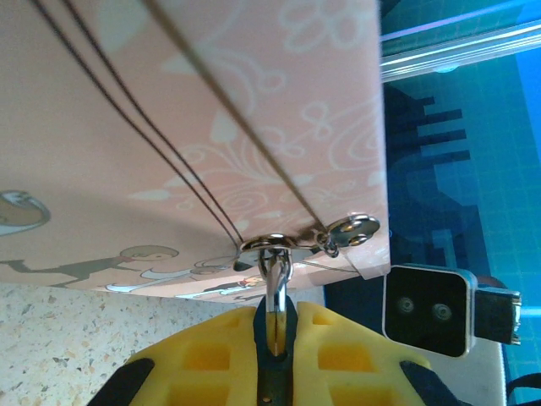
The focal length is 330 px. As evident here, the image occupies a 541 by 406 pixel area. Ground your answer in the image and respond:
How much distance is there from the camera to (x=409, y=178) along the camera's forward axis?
0.66 meters

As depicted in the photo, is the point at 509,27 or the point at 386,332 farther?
the point at 509,27

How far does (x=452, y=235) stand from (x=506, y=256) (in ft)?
0.30

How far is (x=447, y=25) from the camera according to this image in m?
0.60

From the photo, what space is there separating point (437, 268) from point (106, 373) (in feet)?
0.54

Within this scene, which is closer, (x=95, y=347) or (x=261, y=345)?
(x=261, y=345)

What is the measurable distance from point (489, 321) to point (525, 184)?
1.870ft

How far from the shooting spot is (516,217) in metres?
0.59

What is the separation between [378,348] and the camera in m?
0.07

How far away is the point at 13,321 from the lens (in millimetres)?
105

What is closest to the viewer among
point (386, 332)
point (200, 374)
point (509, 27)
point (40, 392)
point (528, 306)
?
point (200, 374)

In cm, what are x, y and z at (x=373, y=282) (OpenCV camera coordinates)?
(20.2, 15.8, 64.7)

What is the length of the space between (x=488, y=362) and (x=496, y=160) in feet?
1.91

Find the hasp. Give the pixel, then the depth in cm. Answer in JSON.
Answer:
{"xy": [270, 245], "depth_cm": 7.5}

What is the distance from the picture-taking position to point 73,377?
0.399 feet

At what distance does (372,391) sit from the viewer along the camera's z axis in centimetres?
5.7

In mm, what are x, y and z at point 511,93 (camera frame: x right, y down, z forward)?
(465, -210, 626)

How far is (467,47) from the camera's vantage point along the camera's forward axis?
0.64 meters
